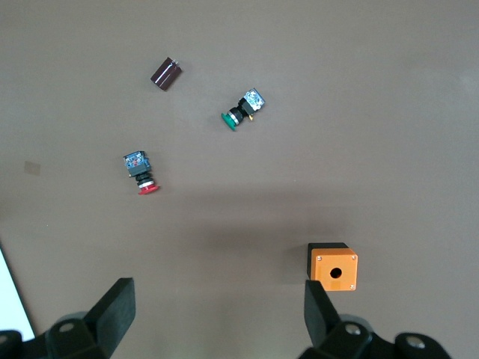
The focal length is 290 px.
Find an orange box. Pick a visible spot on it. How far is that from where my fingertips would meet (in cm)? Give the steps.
Where the fingertips would meet: at (222, 286), depth ≈ 16.4 cm
Orange box: at (331, 261), depth ≈ 52.9 cm
Ahead = object depth - fingertip depth = 52.9 - 16.4 = 36.5 cm
Right of the fingertips ≈ 17.7 cm
Down from the fingertips ≈ 8.8 cm
Distance = √(ahead² + right² + down²) = √(36.5² + 17.7² + 8.8²) = 41.5 cm
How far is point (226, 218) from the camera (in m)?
0.577
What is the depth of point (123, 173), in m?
0.561
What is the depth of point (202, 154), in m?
0.556
